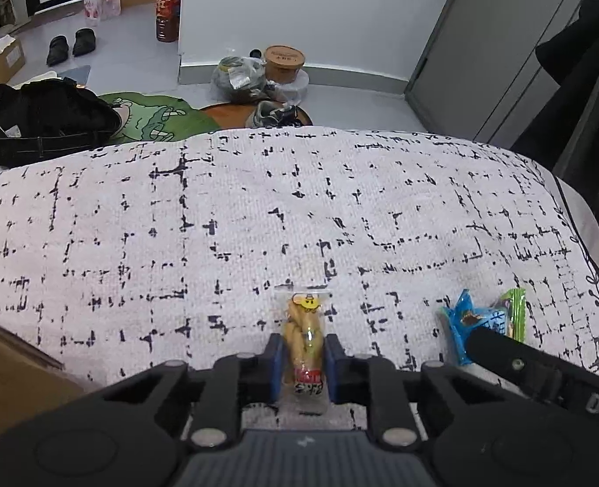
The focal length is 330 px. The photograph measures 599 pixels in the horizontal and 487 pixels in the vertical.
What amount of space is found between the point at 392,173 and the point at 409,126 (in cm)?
106.7

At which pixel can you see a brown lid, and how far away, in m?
(284, 60), 0.940 m

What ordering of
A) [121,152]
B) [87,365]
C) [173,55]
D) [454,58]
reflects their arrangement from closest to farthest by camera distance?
[87,365] → [121,152] → [454,58] → [173,55]

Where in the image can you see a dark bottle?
[168, 12]

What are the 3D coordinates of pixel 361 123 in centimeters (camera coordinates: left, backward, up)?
(-21.9, -110.8, 43.6)

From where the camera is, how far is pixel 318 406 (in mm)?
151

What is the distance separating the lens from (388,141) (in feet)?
0.864

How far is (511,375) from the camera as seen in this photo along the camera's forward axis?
4.18 inches

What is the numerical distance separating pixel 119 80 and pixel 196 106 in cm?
40.7

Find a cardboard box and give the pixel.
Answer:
(5, 367)

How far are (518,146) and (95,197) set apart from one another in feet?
2.076

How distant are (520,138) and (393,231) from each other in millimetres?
477

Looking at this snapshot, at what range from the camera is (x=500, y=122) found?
82.8cm

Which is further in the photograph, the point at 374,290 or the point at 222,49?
the point at 222,49

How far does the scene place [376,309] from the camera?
0.181m

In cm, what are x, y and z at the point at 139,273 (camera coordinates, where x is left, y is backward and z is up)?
(9.3, -17.4, -1.6)

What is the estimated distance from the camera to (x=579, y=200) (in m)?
0.286

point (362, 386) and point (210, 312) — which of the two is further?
point (210, 312)

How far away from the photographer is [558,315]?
201 millimetres

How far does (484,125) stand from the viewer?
0.894 meters
